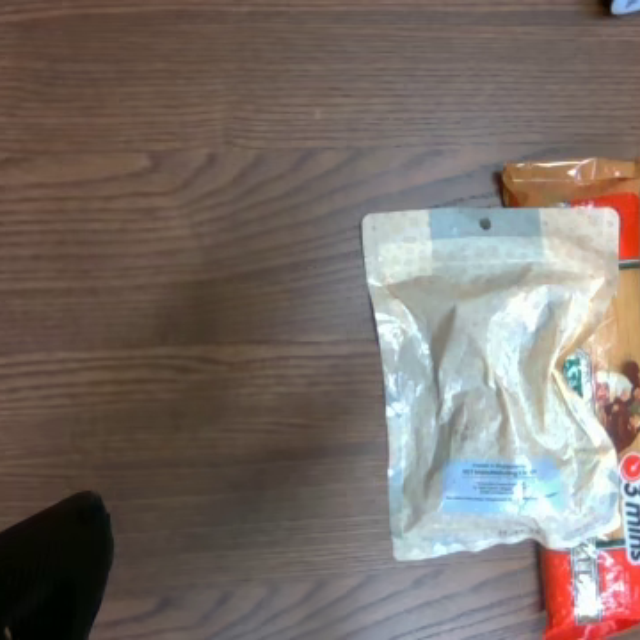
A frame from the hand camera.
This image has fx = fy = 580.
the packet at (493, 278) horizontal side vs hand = right
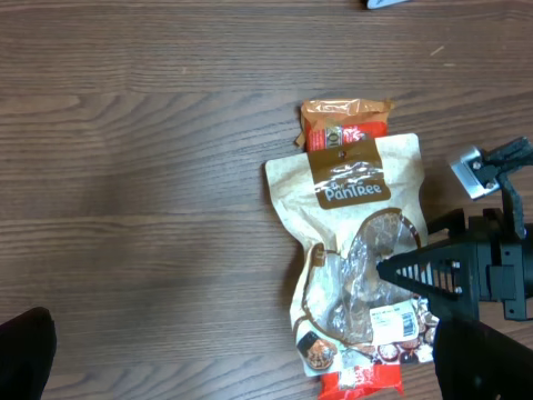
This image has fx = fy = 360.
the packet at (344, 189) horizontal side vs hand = right
